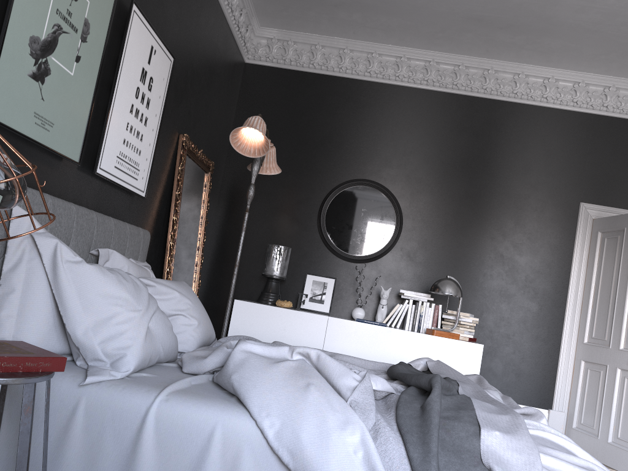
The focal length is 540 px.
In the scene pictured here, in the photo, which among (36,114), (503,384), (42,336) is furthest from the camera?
(503,384)

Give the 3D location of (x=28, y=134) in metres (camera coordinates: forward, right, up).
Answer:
(2.49, -1.31, 0.51)

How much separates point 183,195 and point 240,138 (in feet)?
2.70

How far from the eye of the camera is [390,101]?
605 cm

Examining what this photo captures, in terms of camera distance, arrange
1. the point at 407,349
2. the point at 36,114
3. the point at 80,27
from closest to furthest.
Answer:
the point at 36,114 < the point at 80,27 < the point at 407,349

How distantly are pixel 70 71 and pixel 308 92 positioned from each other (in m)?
3.68

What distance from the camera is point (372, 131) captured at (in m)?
6.02

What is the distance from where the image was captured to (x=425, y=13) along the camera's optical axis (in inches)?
206

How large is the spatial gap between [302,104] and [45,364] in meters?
4.90

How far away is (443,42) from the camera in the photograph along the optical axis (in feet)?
18.7

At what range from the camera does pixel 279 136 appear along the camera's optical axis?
6084 mm

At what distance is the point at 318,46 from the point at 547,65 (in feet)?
8.12

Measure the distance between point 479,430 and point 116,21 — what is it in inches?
115

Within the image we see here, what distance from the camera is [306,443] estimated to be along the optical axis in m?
1.92

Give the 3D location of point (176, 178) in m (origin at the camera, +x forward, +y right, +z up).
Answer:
(4.48, -1.13, 0.56)

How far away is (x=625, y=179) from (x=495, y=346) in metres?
2.27

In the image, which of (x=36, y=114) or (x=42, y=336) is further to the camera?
(x=36, y=114)

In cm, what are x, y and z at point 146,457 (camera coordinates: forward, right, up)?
(199, -61, -77)

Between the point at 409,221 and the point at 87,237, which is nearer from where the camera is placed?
the point at 87,237

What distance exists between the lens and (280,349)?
2.43 meters

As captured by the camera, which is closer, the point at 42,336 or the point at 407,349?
the point at 42,336

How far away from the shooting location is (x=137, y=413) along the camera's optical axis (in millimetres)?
2026

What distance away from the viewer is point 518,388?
5.64 m
